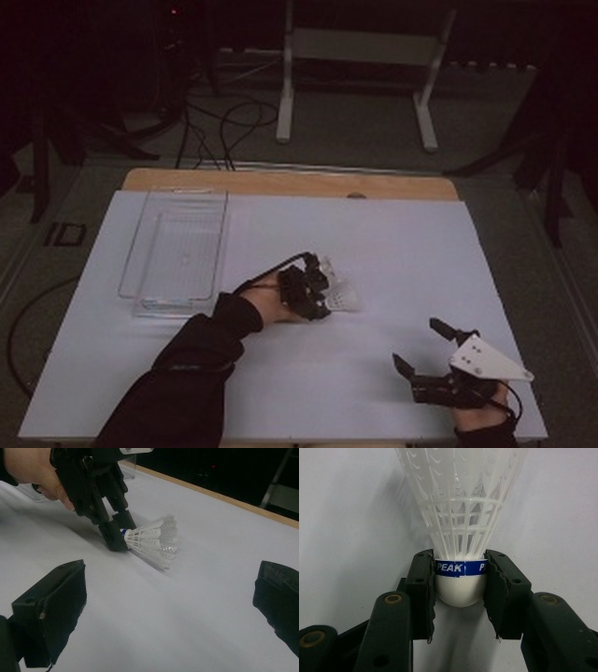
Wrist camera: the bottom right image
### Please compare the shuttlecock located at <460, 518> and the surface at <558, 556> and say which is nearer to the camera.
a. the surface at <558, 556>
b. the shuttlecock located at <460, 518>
b

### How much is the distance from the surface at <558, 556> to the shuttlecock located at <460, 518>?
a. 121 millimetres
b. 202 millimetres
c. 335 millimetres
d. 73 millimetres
d

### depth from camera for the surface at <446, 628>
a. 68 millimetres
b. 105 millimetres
b

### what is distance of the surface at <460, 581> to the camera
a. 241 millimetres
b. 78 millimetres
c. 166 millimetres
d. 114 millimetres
b

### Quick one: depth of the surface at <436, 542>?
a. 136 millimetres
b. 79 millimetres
b

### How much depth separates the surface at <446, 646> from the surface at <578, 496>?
21 millimetres

